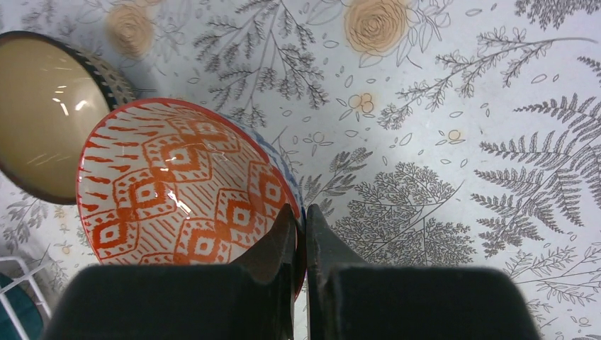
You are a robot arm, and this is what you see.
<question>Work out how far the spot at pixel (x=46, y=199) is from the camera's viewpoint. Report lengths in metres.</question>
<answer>0.217m, roughly.</answer>
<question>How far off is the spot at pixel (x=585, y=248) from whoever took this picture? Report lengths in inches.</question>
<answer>About 8.5in from the camera.</answer>
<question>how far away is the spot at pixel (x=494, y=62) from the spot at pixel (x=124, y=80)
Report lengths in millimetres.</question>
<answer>Estimated: 245mm.</answer>
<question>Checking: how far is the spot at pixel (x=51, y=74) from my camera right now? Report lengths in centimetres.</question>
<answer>Depth: 20.9cm.</answer>
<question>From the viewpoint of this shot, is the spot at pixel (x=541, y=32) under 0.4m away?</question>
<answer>yes</answer>
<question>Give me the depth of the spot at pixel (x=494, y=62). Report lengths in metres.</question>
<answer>Approximately 0.194m.</answer>
